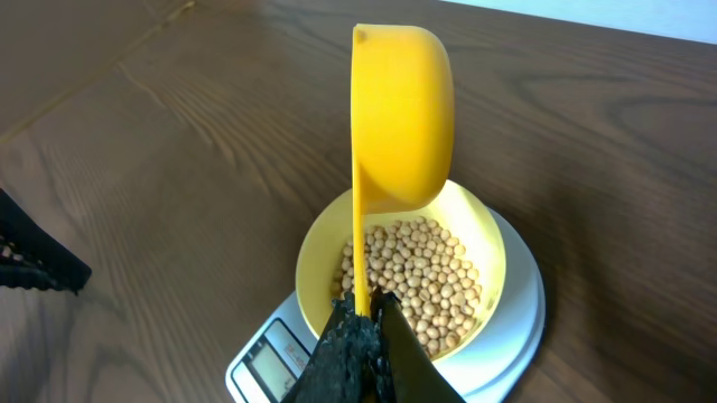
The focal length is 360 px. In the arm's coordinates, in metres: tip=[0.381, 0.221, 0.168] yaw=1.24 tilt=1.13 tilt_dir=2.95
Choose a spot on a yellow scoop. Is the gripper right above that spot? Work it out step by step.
Yellow scoop: at (401, 80)
Going straight down, the gripper lands: below the image
Offset right in the image ≈ 0.022 m
Offset up in the image ≈ 0.058 m
Image right, in the arm's axes = (cos(yaw), sin(yaw)) = (cos(1.24), sin(1.24)) = (0.325, 0.946)
Image up, in the arm's axes = (-sin(yaw), cos(yaw)) = (-0.946, 0.325)
Move = offset right × image right + offset up × image up = 0.022 × (0.325, 0.946) + 0.058 × (-0.946, 0.325) = (-0.048, 0.040) m
Target = tip + move = (0.381, 0.221) + (-0.048, 0.040) = (0.333, 0.261) m
Length of the move = √((-0.048)² + 0.040²) = 0.062 m
Lined up (within 0.02 m)? 0.062 ≥ 0.02, so no
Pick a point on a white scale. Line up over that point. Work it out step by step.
White scale: at (482, 371)
Going straight down, the gripper lands: below the image
Offset right in the image ≈ 0.036 m
Offset up in the image ≈ 0.020 m
Image right, in the arm's axes = (cos(yaw), sin(yaw)) = (cos(1.24), sin(1.24)) = (0.325, 0.946)
Image up, in the arm's axes = (-sin(yaw), cos(yaw)) = (-0.946, 0.325)
Move = offset right × image right + offset up × image up = 0.036 × (0.325, 0.946) + 0.020 × (-0.946, 0.325) = (-0.007, 0.041) m
Target = tip + move = (0.381, 0.221) + (-0.007, 0.041) = (0.374, 0.262) m
Length of the move = √((-0.007)² + 0.041²) = 0.042 m
Lined up before the move (within 0.02 m)? 0.042 ≥ 0.02, so no
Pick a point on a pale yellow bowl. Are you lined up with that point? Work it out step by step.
Pale yellow bowl: at (456, 208)
Going straight down, the gripper lands: below the image
Offset right in the image ≈ 0.037 m
Offset up in the image ≈ 0.102 m
Image right, in the arm's axes = (cos(yaw), sin(yaw)) = (cos(1.24), sin(1.24)) = (0.325, 0.946)
Image up, in the arm's axes = (-sin(yaw), cos(yaw)) = (-0.946, 0.325)
Move = offset right × image right + offset up × image up = 0.037 × (0.325, 0.946) + 0.102 × (-0.946, 0.325) = (-0.084, 0.068) m
Target = tip + move = (0.381, 0.221) + (-0.084, 0.068) = (0.297, 0.289) m
Length of the move = √((-0.084)² + 0.068²) = 0.108 m
Lined up (within 0.02 m)? 0.108 ≥ 0.02, so no
